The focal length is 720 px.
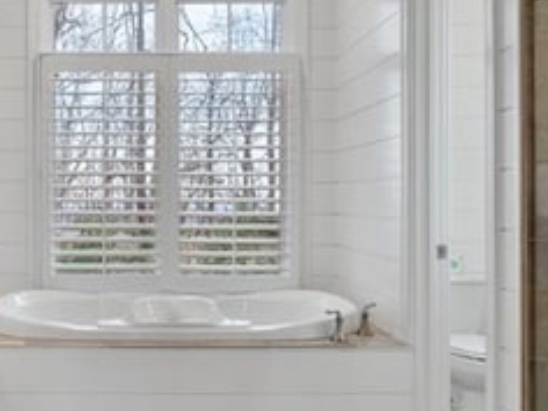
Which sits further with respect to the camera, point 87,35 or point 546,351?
point 87,35

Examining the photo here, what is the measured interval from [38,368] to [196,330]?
0.68 metres

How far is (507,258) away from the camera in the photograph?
7.55 ft

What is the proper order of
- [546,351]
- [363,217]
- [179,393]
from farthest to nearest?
[363,217] > [179,393] > [546,351]

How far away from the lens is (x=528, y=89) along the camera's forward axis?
2.21m

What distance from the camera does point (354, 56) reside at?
3790 millimetres

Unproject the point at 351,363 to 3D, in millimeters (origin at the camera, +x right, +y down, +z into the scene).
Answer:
(301, 649, 3057)

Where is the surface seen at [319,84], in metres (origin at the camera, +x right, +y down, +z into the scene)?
(0.23, -0.67, 4.11)

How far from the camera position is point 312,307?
377cm

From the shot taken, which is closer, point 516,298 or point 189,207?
point 516,298

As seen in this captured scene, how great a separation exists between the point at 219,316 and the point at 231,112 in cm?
113

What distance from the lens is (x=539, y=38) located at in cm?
220

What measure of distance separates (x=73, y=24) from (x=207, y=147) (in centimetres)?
106

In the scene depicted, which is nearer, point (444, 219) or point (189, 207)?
point (444, 219)

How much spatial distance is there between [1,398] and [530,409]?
6.40 ft

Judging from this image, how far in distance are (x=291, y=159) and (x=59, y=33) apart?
152cm

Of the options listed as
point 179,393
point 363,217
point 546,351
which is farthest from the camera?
point 363,217

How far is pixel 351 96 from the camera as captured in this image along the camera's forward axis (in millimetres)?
3829

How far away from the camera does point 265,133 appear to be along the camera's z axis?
4.06 metres

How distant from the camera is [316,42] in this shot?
4097 mm

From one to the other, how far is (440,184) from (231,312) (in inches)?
55.4

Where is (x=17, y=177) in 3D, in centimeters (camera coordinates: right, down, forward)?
(-144, -16, 385)

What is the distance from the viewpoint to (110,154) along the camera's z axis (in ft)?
12.8
